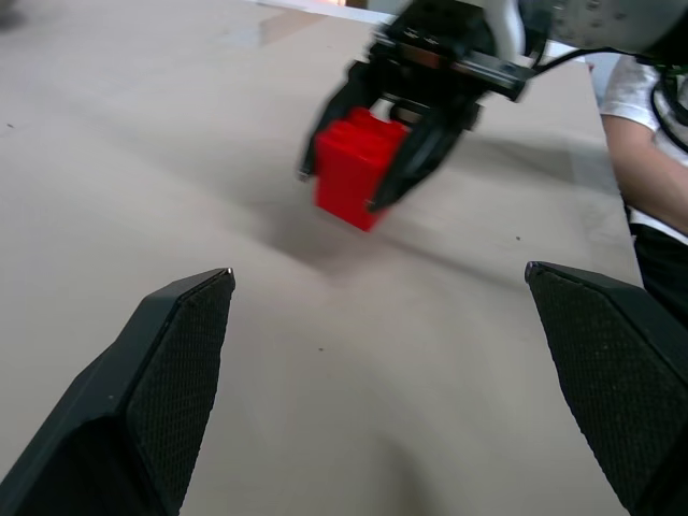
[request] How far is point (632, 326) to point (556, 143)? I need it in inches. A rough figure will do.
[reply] 14 inches.
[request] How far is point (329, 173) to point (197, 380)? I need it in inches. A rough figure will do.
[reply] 5 inches.
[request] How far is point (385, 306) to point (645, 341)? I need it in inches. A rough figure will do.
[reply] 5 inches.
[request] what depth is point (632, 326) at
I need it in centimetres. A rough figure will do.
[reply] 7 centimetres.
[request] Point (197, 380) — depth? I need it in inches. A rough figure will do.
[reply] 3 inches.
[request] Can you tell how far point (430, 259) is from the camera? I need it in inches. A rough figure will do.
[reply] 9 inches.
